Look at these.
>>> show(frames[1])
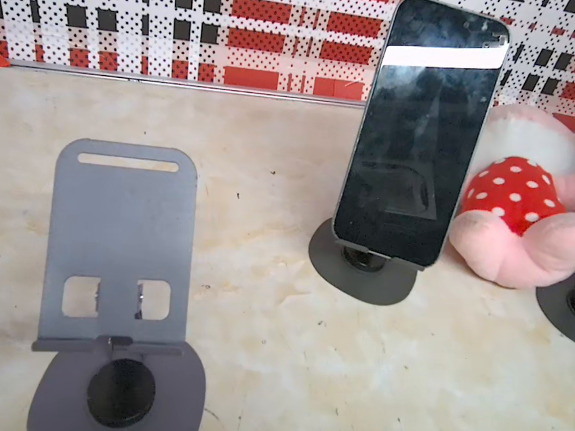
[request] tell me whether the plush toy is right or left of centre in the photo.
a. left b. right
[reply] b
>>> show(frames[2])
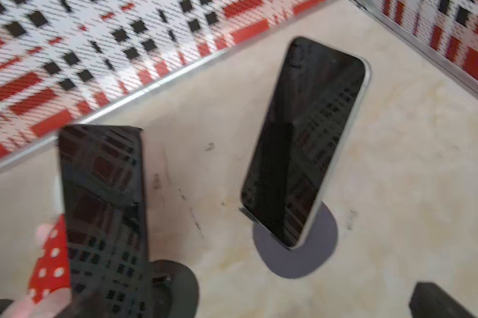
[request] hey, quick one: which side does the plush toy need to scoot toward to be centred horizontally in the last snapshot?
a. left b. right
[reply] b
